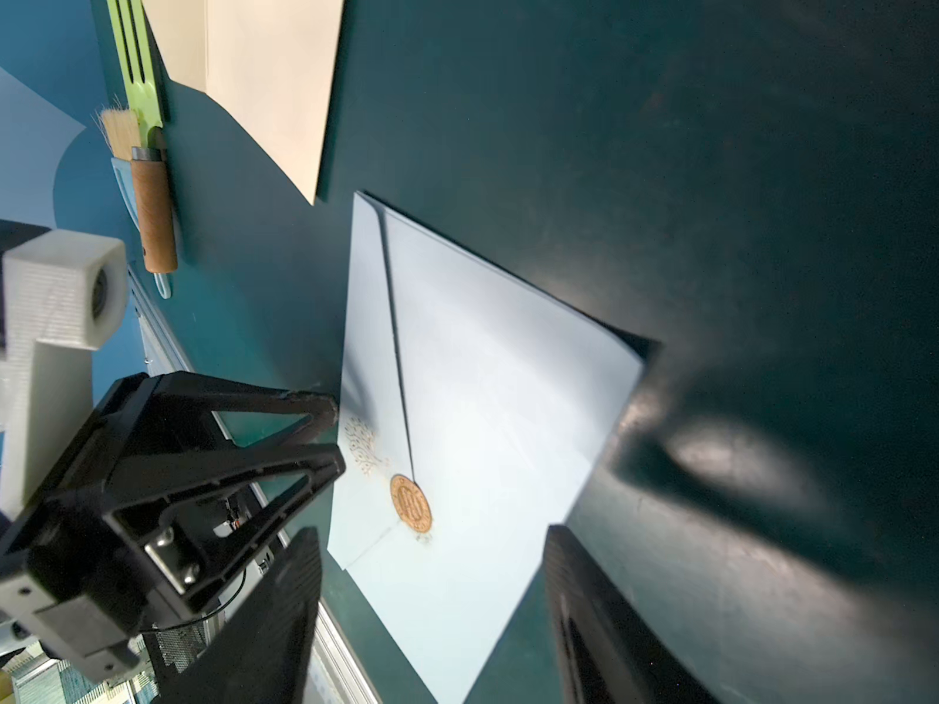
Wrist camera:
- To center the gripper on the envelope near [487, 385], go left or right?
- Right
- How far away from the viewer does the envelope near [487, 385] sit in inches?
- 5 inches
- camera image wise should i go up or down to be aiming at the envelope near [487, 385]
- Up
